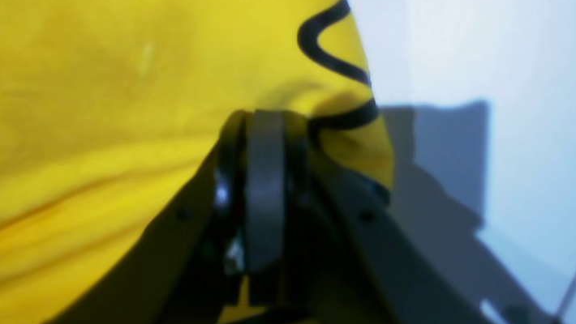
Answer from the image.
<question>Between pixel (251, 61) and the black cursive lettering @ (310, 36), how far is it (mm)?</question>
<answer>16 millimetres</answer>
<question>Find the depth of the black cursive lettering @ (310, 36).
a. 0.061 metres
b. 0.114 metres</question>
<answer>b</answer>
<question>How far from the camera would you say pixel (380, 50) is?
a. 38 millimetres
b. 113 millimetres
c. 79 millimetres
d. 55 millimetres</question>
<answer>b</answer>
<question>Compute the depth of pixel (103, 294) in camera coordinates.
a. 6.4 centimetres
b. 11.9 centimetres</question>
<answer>a</answer>
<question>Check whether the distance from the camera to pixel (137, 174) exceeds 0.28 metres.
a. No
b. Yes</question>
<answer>a</answer>
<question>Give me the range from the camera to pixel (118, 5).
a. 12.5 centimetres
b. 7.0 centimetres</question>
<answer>a</answer>
